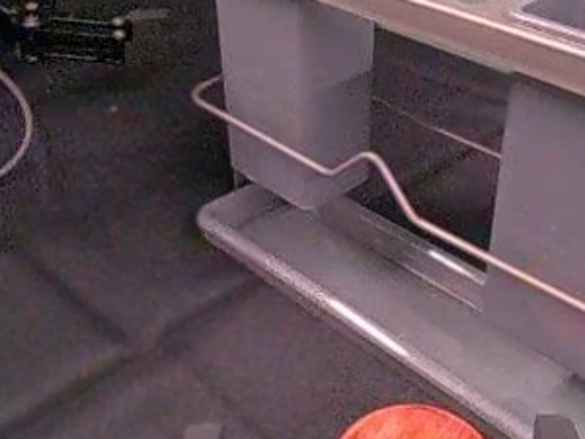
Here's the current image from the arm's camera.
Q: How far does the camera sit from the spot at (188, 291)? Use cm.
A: 37.2 centimeters
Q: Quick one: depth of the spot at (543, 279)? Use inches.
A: 10.3 inches
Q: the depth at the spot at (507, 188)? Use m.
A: 0.253 meters
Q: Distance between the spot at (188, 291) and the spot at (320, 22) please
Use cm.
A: 14.7 centimeters
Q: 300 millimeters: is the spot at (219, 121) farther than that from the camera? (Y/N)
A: Y
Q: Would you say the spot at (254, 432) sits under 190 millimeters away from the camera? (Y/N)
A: N
